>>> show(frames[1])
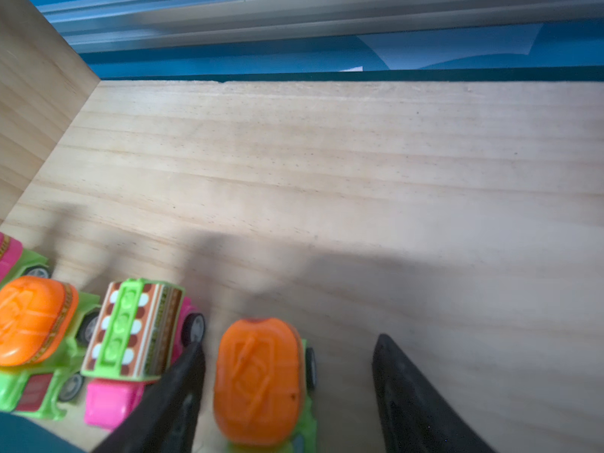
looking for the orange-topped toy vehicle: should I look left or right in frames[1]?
Left.
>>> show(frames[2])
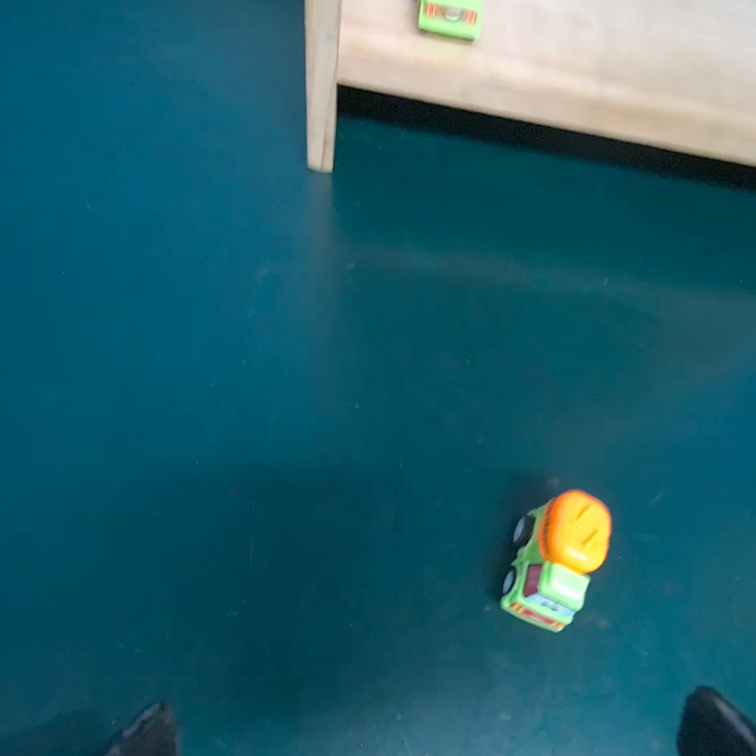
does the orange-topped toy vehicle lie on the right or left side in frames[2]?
Right.
